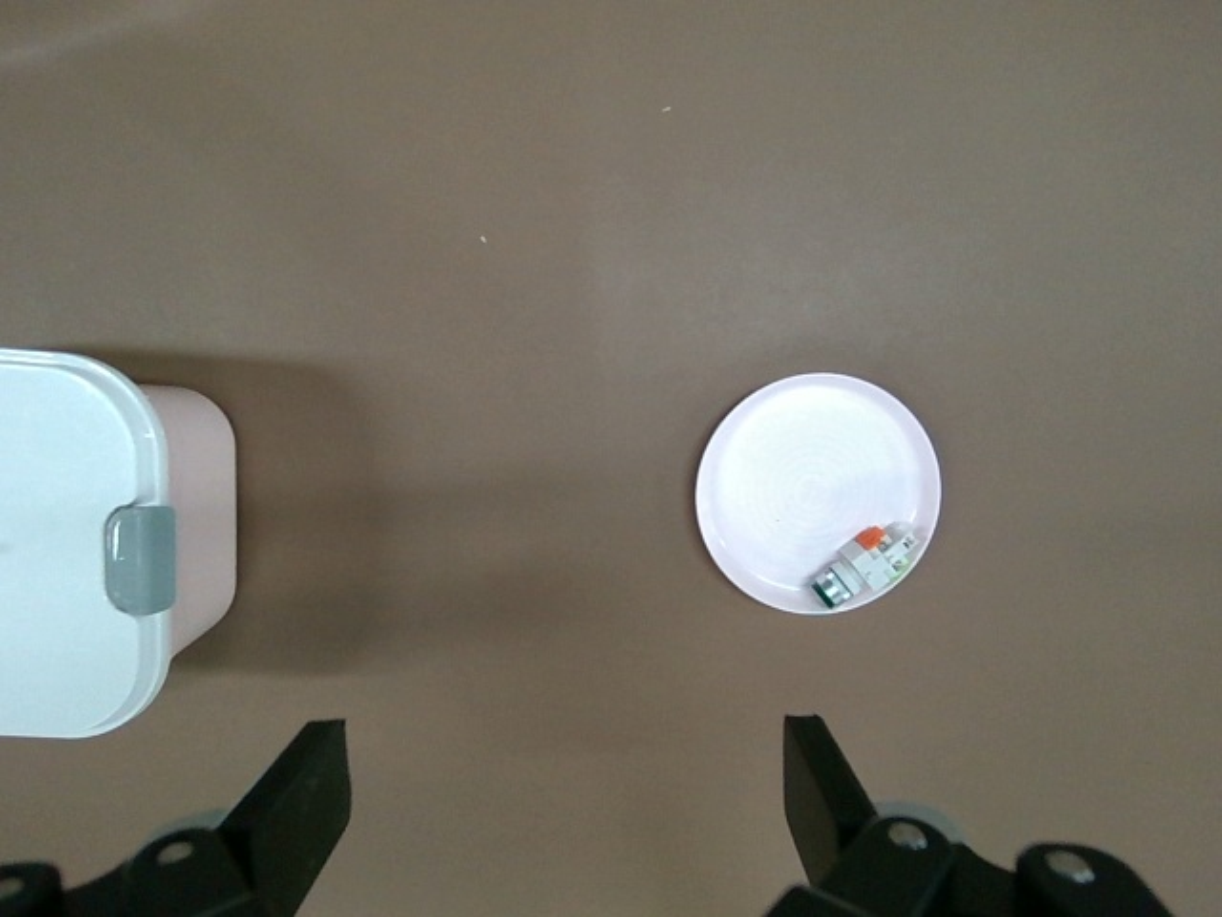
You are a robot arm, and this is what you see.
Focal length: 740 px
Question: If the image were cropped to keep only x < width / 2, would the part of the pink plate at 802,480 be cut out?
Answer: Yes.

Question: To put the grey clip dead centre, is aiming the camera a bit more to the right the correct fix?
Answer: No.

